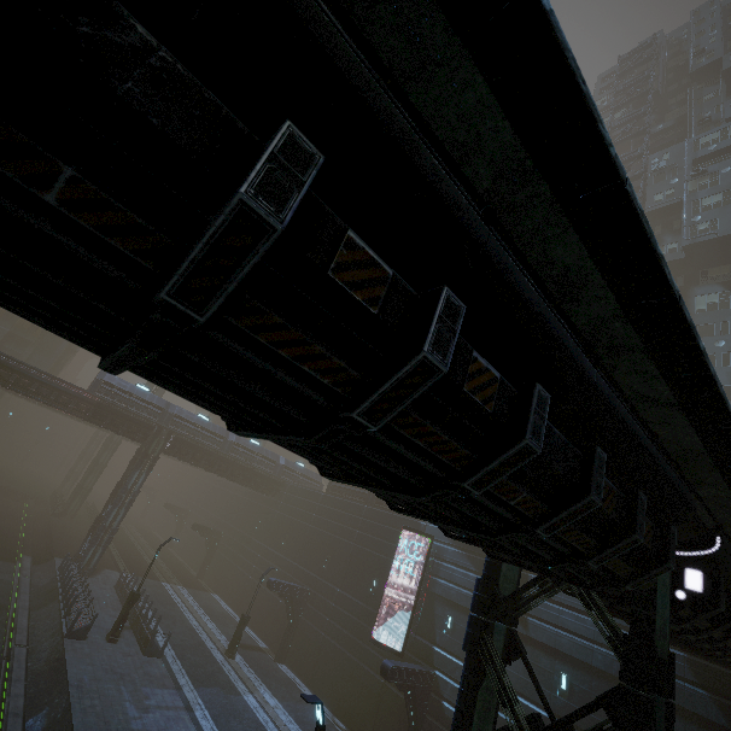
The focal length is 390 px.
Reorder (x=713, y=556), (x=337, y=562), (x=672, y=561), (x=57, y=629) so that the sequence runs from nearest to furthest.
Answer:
(x=672, y=561)
(x=713, y=556)
(x=57, y=629)
(x=337, y=562)

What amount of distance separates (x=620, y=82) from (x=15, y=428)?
117 meters

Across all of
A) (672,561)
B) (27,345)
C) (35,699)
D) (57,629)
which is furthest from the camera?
(27,345)

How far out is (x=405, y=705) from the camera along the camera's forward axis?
1936 cm

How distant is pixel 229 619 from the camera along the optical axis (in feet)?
107

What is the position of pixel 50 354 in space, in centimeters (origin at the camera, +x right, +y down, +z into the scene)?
(-3962, -142, 4756)

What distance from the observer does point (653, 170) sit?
4164 cm

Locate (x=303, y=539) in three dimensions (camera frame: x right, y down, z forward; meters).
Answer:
(-5.46, 15.13, 33.53)

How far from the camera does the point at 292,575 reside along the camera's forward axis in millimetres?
32136

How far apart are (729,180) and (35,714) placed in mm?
58849

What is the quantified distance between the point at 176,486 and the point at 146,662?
4532cm

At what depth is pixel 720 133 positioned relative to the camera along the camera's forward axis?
38.7 metres

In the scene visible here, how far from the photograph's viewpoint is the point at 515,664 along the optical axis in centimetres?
1845

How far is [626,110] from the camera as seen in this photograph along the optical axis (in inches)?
2154

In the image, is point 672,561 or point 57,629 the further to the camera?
point 57,629

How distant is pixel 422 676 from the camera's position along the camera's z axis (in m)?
19.9

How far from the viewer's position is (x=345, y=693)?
23.6 meters

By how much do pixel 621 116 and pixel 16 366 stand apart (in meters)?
74.8

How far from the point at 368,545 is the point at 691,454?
84.5 ft

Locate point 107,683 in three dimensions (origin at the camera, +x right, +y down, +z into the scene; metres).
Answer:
(-11.77, 14.49, 17.49)

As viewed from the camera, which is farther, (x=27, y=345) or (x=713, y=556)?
(x=27, y=345)

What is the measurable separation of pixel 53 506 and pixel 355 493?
37830mm
